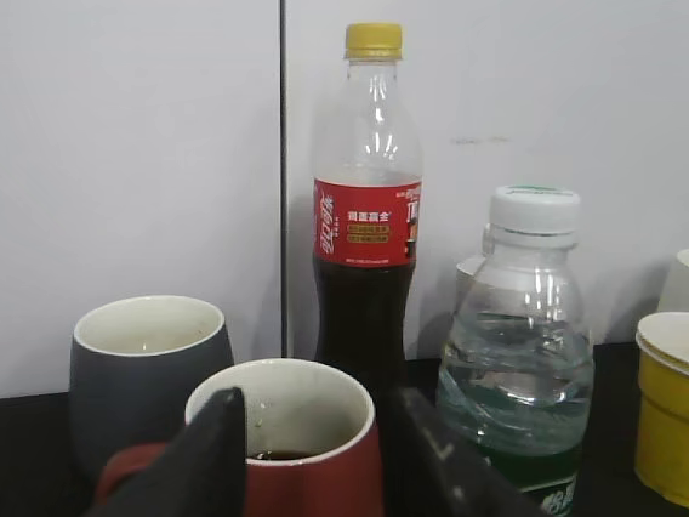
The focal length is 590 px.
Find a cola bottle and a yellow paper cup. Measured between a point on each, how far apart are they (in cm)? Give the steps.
Cola bottle: pixel (366, 158), depth: about 32.2 cm
Yellow paper cup: pixel (662, 333), depth: about 31.0 cm
Difference across the image: about 17.7 cm
Depth difference = 32.2 - 31.0 = 1.2 cm
Total distance = sqrt(difference across the image^2 + depth difference^2) = sqrt(17.7^2 + 1.2^2) = 17.7 cm
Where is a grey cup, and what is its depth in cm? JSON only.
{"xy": [151, 373], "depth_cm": 29.3}
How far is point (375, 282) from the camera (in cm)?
33.7
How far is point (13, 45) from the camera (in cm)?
35.9
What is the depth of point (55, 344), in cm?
41.7
